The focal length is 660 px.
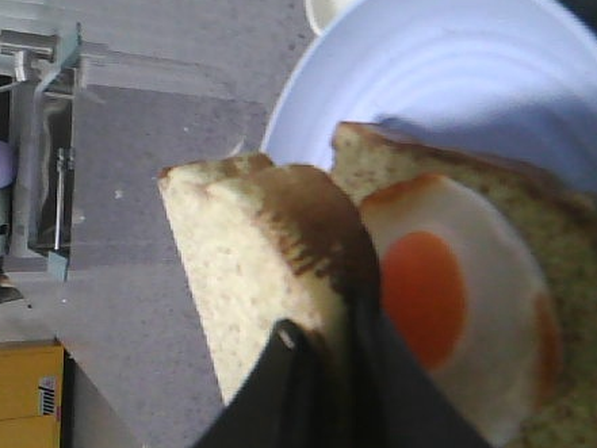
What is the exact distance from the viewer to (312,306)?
10.2 cm

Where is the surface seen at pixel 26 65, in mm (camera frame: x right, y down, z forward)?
(-496, -290, 1227)

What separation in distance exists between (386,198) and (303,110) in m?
0.084

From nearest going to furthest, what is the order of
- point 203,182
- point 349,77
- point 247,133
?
1. point 203,182
2. point 349,77
3. point 247,133

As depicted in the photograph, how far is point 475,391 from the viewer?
167 millimetres

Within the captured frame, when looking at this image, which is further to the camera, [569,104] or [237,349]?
[569,104]

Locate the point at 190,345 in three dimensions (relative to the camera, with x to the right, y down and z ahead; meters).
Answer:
(-0.074, 0.083, 0.465)

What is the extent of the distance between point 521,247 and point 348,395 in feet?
0.282

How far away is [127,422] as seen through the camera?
23.78 inches

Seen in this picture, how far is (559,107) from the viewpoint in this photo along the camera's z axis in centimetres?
18.1

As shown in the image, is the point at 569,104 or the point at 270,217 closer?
the point at 270,217

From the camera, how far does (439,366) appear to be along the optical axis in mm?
173

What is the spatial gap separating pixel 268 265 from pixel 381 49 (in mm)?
152

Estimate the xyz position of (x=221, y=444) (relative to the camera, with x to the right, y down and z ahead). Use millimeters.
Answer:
(-9, 25, 79)

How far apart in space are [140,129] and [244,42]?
247mm

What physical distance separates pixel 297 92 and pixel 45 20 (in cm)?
118.9

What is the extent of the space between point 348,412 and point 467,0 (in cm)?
14.2

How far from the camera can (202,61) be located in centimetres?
46.7

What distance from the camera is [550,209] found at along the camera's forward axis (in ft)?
0.529

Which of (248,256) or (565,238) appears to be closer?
(248,256)

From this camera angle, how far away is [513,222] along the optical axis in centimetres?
16.7

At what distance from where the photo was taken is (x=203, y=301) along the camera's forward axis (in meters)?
0.158

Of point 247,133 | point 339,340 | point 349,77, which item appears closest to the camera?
point 339,340
